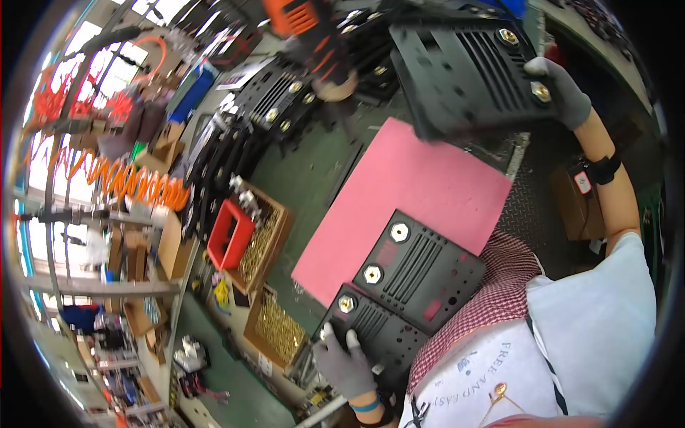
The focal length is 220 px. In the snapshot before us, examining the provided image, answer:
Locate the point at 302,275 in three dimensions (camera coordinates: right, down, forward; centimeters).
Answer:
(-8.0, 12.5, 42.3)

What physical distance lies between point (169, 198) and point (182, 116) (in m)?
0.625

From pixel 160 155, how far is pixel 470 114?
3.612ft

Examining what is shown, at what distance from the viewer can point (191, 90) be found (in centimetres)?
66.5

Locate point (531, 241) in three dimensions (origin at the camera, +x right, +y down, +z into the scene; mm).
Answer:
(972, 146, 806)

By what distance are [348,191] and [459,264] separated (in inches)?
9.49

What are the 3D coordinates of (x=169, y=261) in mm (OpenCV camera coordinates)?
(-606, 170, 574)

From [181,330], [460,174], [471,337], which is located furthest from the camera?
[181,330]

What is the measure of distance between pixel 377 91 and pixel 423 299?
0.412 metres

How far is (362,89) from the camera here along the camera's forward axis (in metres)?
0.407

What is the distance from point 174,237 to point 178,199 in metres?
0.271

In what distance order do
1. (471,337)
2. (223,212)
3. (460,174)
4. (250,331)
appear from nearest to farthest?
(471,337) < (460,174) < (223,212) < (250,331)

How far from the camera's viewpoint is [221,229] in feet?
1.531

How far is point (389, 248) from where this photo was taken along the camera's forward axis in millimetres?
362

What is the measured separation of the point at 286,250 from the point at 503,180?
0.457 metres

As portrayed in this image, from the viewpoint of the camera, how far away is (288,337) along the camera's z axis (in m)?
0.504

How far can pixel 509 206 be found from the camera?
34.84 inches

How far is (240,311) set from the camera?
1.966 feet

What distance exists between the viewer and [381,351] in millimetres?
345

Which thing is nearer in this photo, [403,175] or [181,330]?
[403,175]

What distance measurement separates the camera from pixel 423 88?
17.9 centimetres

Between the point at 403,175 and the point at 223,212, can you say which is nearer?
the point at 403,175

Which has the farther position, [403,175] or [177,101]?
[177,101]
